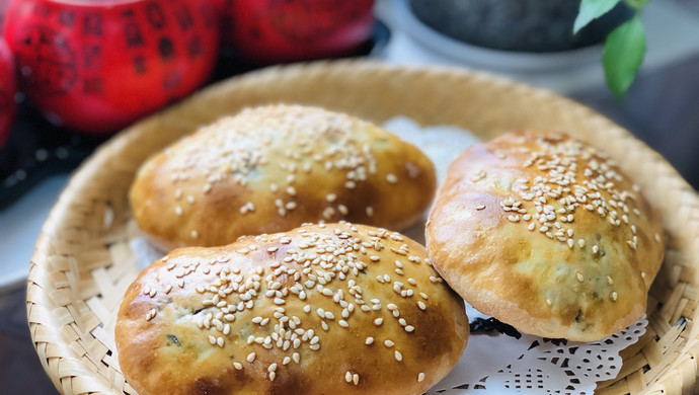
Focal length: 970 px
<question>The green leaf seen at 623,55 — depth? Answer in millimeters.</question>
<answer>505 millimeters.</answer>
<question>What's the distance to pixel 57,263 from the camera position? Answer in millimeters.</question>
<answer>486 millimeters.</answer>
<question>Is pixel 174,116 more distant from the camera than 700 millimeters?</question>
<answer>No.</answer>
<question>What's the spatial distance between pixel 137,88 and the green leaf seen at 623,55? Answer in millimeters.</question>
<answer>270 millimeters.</answer>
